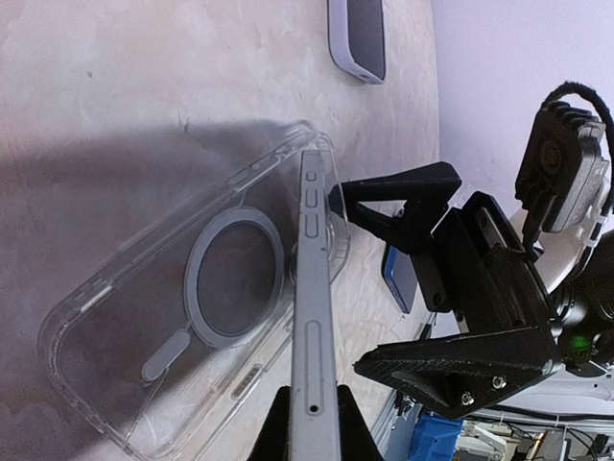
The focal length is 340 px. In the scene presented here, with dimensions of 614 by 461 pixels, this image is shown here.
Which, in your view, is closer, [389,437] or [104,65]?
[104,65]

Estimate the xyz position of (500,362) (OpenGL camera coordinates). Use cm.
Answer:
(7.5, -5.1, -11.0)

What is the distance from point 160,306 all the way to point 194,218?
0.031 m

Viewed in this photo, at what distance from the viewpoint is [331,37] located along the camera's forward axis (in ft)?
0.576

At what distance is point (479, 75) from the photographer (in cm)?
56.1

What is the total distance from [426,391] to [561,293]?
10.5cm

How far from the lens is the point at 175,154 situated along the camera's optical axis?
0.323ft

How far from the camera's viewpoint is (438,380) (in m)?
0.139

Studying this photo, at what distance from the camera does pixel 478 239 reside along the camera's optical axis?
18.4 cm

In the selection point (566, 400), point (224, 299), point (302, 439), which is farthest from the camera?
point (566, 400)

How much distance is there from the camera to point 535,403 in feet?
1.970

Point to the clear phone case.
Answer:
(192,317)

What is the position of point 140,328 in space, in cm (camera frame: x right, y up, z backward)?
(-5.1, -3.0, -9.1)

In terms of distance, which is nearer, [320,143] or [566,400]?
[320,143]

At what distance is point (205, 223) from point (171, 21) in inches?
2.72

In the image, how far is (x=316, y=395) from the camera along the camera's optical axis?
72 mm

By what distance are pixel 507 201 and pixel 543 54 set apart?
30.8 cm

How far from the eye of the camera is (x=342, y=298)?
224mm
